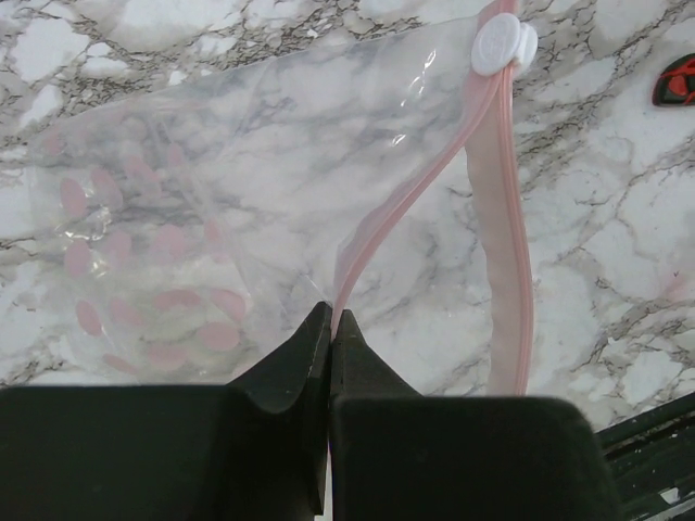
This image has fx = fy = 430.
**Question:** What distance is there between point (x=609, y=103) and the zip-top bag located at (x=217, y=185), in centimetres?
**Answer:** 33.2 cm

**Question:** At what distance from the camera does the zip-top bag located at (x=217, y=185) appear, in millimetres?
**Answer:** 335 mm

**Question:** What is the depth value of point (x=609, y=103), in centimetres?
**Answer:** 35.4 cm

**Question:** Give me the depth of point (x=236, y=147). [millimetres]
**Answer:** 334 mm

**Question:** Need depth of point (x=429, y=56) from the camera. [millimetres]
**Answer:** 341 mm

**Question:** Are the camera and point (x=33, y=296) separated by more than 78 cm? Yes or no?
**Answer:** no

